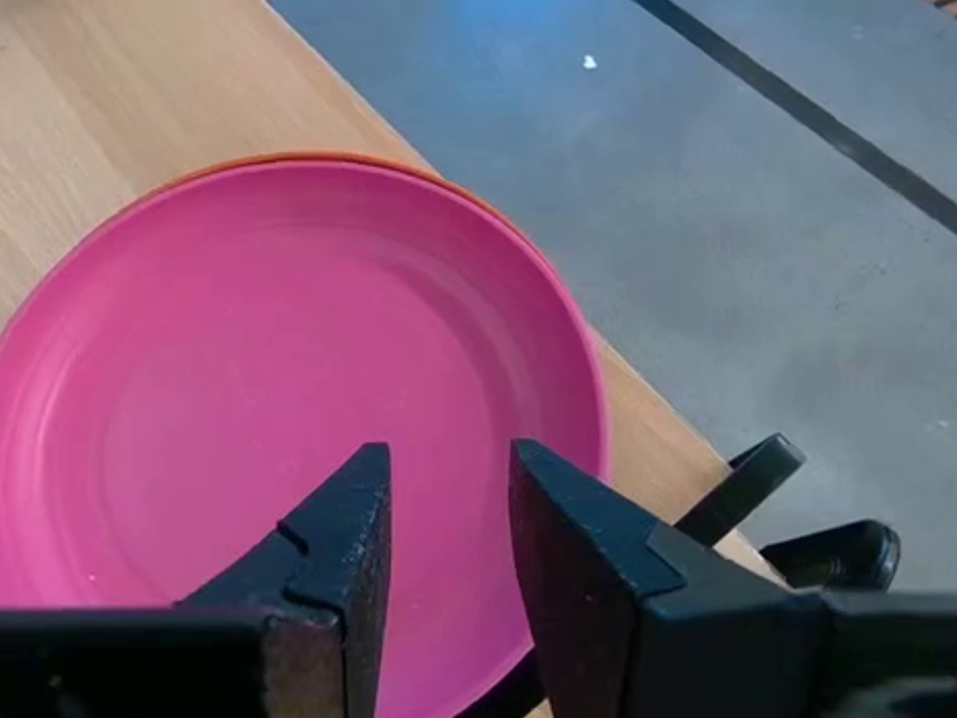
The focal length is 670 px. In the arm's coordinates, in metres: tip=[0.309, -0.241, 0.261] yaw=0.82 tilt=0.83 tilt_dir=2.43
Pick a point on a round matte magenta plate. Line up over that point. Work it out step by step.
Round matte magenta plate: pixel (307, 309)
Where the gripper would land: (437, 576)
Error right in the image ~ -0.044 m
Error up in the image ~ 0.091 m
Image right, in the arm's axes = (cos(yaw), sin(yaw)) = (cos(0.82), sin(0.82)) = (0.682, 0.731)
Image up, in the arm's axes = (-sin(yaw), cos(yaw)) = (-0.731, 0.682)
Move = error right * image right + error up * image up = -0.044 * (0.682, 0.731) + 0.091 * (-0.731, 0.682) = (-0.097, 0.030) m
New position = tip + move = (0.309, -0.241) + (-0.097, 0.030) = (0.212, -0.211) m
Distance to move = sqrt((-0.097)**2 + 0.030**2) = 0.102 m
Lined up already (within 0.02 m)? 0.102 >= 0.02, so no
